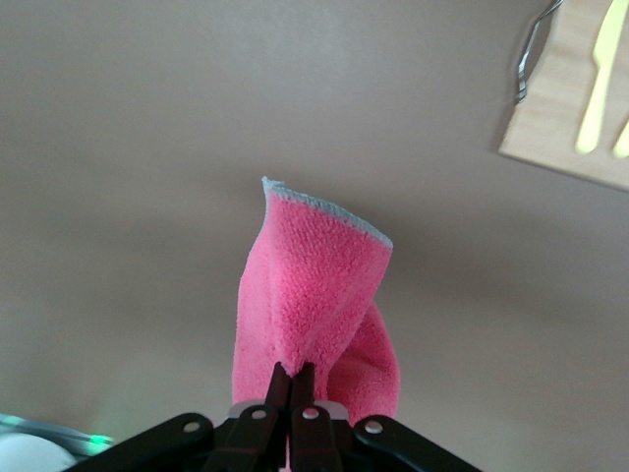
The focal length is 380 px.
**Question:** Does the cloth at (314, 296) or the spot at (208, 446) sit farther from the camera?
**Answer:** cloth at (314, 296)

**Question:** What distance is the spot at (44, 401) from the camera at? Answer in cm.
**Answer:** 59.8

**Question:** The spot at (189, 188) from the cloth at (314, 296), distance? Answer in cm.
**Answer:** 37.4

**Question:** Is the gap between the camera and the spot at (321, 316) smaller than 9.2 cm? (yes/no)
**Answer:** no

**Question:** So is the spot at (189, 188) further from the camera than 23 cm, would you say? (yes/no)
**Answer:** yes

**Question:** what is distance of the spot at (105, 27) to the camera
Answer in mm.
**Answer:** 423

